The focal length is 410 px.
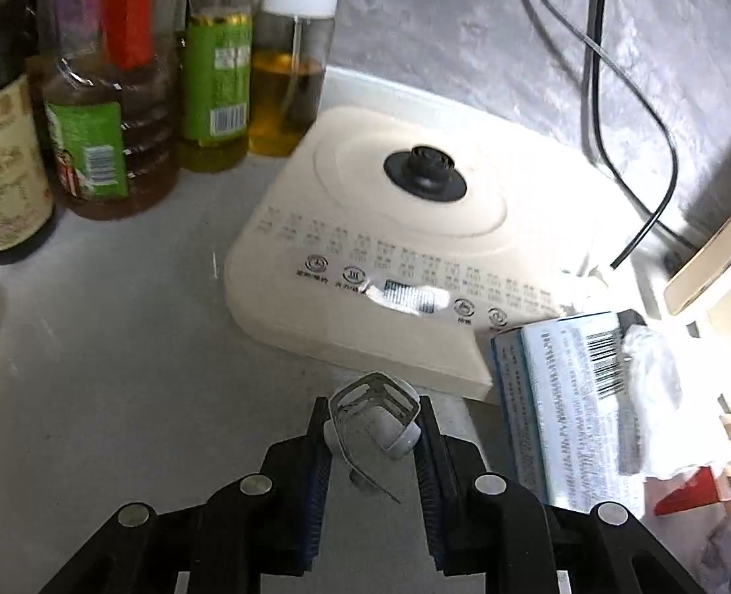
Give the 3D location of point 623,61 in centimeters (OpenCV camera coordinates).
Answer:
(20.9, -19.4, 24.2)

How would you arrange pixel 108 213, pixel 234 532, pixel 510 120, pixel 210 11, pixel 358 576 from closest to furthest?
pixel 234 532, pixel 358 576, pixel 210 11, pixel 108 213, pixel 510 120

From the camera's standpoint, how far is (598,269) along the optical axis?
234 millimetres

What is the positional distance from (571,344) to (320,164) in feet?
0.571

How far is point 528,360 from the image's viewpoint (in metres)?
0.142

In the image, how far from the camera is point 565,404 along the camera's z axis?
14.0 cm

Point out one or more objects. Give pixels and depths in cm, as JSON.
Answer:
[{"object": "pale grey tabletop", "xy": [118, 361], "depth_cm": 15.8}]

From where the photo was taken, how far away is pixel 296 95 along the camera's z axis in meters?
0.256

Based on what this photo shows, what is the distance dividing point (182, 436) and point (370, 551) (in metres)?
0.087

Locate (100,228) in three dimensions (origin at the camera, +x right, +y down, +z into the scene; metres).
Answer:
(-0.158, -0.042, 0.204)

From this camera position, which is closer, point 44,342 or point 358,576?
point 358,576

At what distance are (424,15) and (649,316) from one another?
296mm

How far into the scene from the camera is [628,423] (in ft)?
0.458

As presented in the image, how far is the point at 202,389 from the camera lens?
6.34 inches

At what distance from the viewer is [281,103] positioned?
0.838 ft

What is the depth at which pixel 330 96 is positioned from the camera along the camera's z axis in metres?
0.308

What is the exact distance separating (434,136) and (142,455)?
0.290 meters

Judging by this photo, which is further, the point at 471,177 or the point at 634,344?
the point at 471,177
